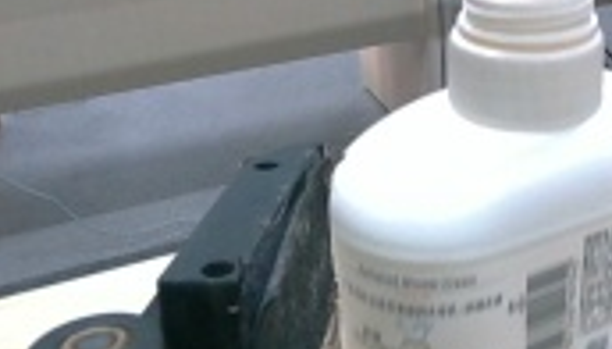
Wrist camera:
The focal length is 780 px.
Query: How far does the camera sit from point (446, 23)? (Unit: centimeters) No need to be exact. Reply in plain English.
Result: Seen from the camera, point (446, 23) lies at a depth of 169 cm.
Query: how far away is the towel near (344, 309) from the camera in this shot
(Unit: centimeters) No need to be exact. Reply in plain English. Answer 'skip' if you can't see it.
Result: skip
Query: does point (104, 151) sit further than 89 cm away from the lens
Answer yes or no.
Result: Yes
